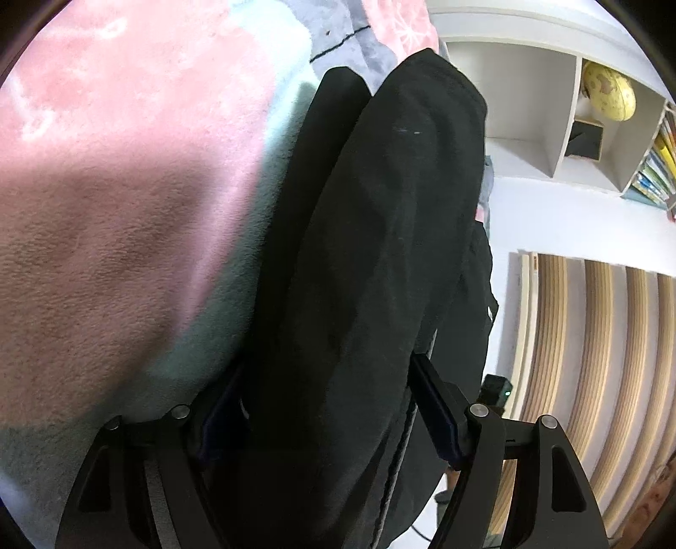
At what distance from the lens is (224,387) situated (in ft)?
0.275

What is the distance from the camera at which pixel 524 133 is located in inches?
26.66

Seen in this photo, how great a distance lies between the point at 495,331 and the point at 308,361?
2.626ft

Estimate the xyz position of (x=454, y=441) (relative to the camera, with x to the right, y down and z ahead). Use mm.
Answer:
(37, 47, 63)

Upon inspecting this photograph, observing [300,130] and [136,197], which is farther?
[300,130]

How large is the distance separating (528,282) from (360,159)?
0.810 meters

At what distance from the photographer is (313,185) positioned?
10.4 cm

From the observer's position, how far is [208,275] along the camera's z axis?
80 mm

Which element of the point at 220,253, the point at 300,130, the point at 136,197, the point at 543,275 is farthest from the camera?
the point at 543,275

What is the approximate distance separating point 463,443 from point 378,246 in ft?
0.225

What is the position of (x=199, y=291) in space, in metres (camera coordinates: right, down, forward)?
(-0.045, 0.001, 0.079)

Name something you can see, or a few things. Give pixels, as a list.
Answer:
- yellow globe (609, 95)
- fleece blanket (106, 220)
- black garment (380, 262)

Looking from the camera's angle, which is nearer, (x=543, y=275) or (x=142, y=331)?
(x=142, y=331)

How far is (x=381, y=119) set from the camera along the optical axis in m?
0.089

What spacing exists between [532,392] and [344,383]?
809mm

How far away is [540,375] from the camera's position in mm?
556

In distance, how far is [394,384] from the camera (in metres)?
0.086

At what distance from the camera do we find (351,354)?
7.8 centimetres
